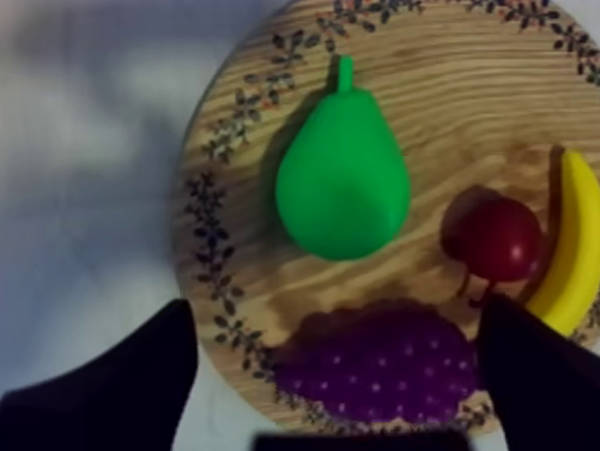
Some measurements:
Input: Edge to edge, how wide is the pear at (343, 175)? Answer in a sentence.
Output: The breadth of the pear at (343, 175) is about 67 mm.
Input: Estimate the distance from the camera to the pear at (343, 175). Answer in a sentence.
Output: The distance from the camera to the pear at (343, 175) is 226 mm.
